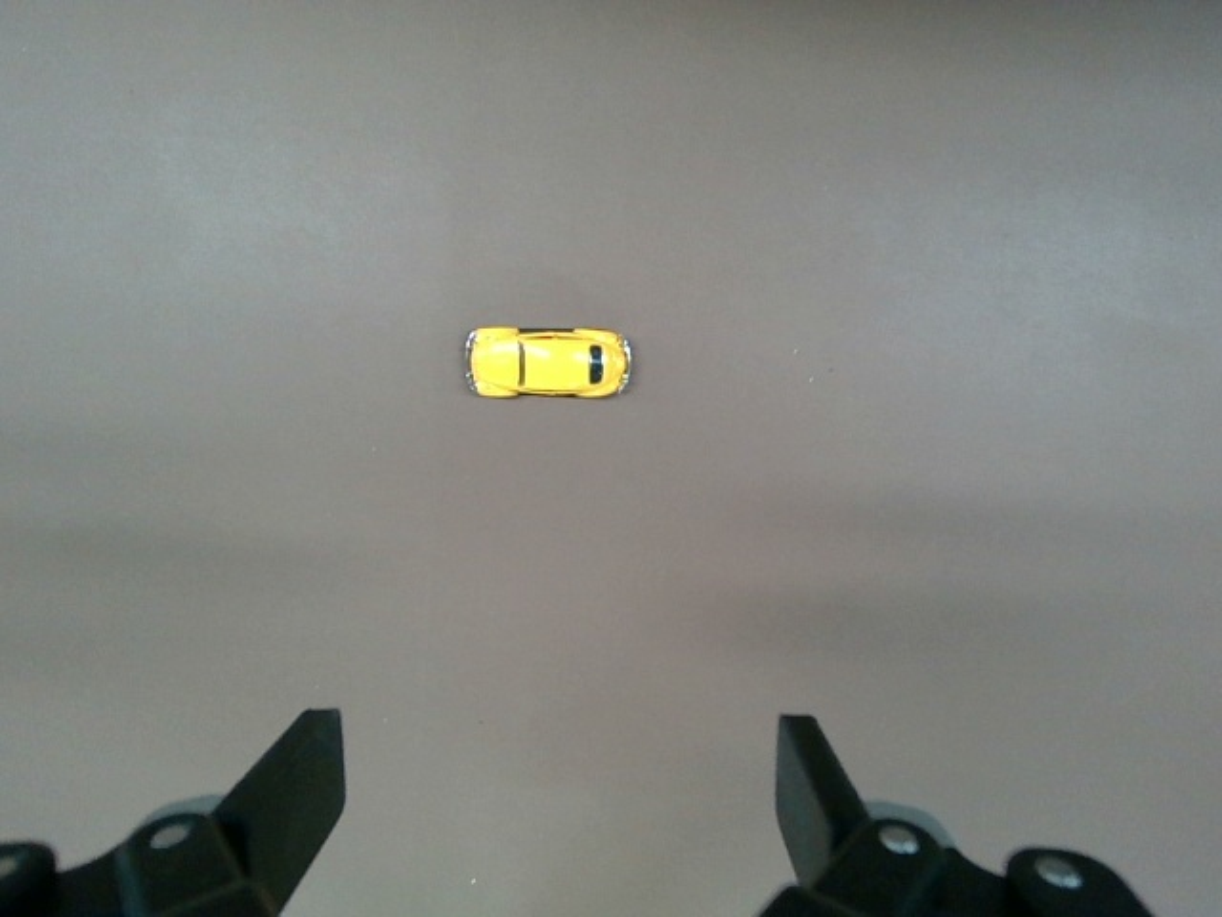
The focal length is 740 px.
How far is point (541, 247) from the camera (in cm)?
51.4
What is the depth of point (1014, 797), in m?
0.587
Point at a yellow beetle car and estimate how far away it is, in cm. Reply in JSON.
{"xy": [510, 362], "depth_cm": 50.1}
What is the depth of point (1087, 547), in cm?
55.3
